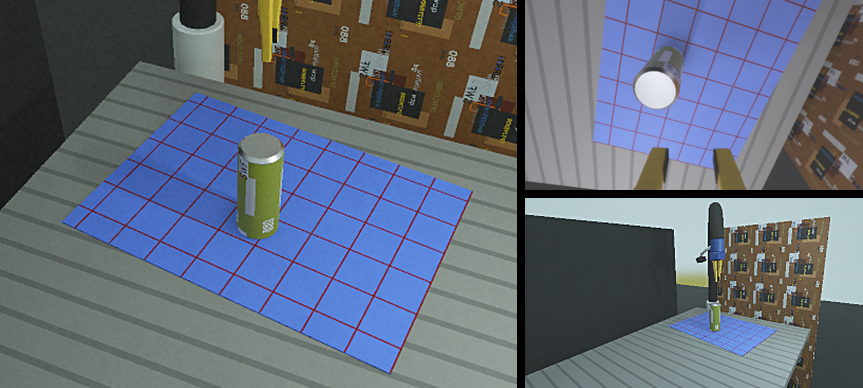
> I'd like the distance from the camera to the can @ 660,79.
19.9 centimetres.
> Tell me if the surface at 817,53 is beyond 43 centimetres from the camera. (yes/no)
No.
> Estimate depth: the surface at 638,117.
37.4 centimetres.
